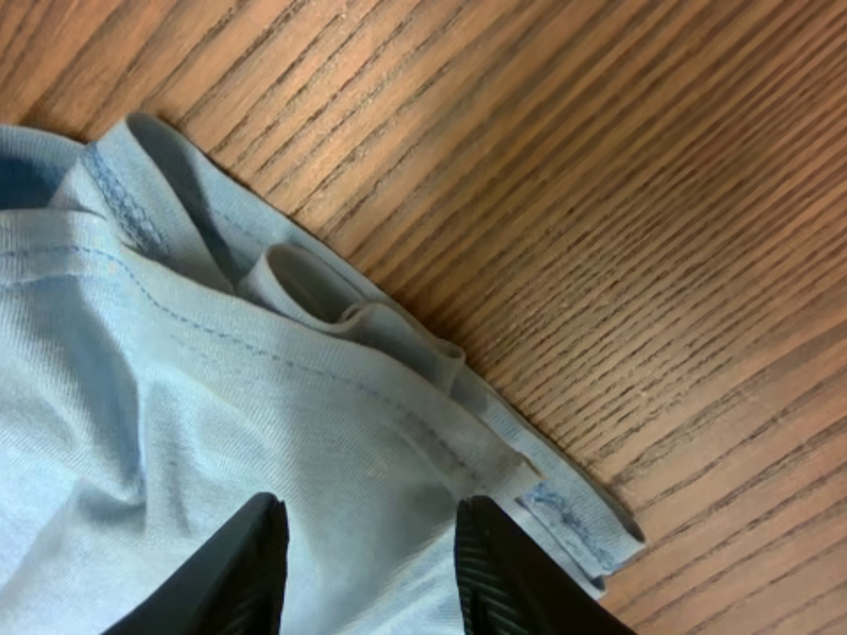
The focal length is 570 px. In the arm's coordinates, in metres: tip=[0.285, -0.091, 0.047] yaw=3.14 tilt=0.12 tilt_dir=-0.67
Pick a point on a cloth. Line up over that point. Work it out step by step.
Cloth: pixel (168, 367)
Where the gripper would land: (384, 417)
Gap right in the picture ≈ -0.051 m
Gap up in the picture ≈ 0.007 m
Picture right, in the arm's axes = (cos(yaw), sin(yaw)) = (cos(3.14), sin(3.14)) = (-1.000, 0.002)
Picture up, in the arm's axes = (-sin(yaw), cos(yaw)) = (-0.002, -1.000)
Move = gap right * picture right + gap up * picture up = -0.051 * (-1.000, 0.002) + 0.007 * (-0.002, -1.000) = (0.051, -0.007) m
Goal = tip + move = (0.285, -0.091) + (0.051, -0.007) = (0.336, -0.098) m
Distance to move = sqrt(0.051^2 + (-0.007)^2) = 0.051 m
Already lined up (within 0.02 m)? 0.051 >= 0.02, so no
